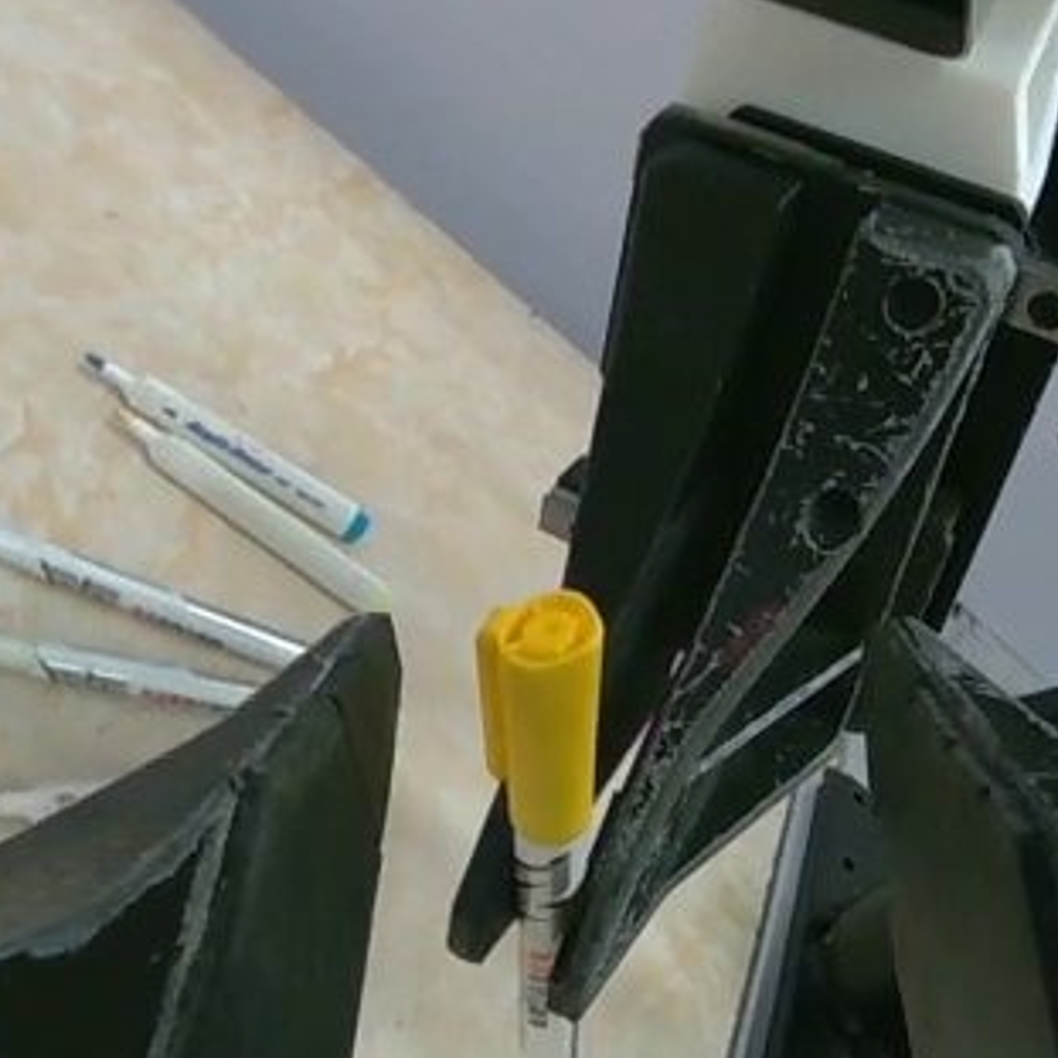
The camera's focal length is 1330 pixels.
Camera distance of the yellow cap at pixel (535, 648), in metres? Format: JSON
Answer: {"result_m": 0.138}
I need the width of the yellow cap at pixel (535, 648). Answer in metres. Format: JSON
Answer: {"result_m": 0.013}
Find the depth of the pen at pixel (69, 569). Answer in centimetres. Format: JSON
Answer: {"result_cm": 38.6}
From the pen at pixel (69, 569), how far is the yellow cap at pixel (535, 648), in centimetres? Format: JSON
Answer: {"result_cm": 29.1}
